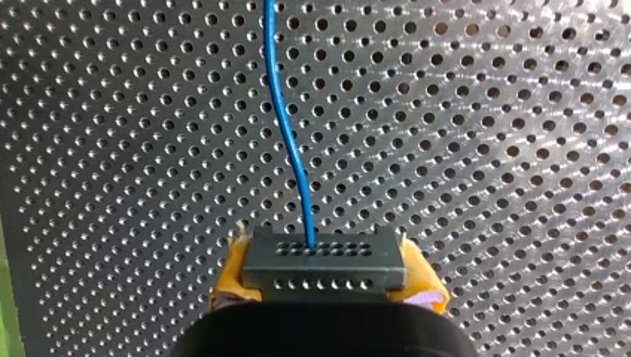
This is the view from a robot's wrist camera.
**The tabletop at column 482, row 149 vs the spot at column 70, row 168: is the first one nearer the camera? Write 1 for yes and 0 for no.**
1

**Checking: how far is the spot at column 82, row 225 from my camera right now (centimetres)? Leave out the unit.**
40.6

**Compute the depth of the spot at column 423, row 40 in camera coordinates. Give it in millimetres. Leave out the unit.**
305

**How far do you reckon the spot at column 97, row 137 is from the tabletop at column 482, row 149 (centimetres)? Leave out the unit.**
30.5

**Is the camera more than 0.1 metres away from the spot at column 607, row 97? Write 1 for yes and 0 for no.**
1

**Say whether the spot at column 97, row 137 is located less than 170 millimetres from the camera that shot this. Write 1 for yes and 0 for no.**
0

